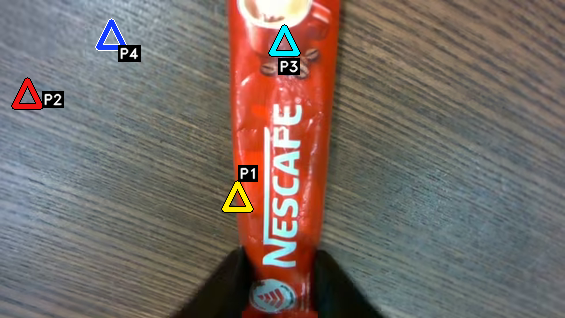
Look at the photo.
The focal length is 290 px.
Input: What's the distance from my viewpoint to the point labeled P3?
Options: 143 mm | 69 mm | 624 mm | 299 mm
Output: 69 mm
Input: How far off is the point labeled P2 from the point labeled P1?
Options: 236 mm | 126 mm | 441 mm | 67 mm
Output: 67 mm
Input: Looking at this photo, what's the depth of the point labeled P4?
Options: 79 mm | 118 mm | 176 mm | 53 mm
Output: 79 mm
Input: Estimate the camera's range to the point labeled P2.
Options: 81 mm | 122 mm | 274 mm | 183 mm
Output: 81 mm
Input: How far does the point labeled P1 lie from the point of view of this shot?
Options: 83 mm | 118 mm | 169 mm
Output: 83 mm
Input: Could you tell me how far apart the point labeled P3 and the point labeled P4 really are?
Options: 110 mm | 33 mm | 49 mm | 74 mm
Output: 49 mm
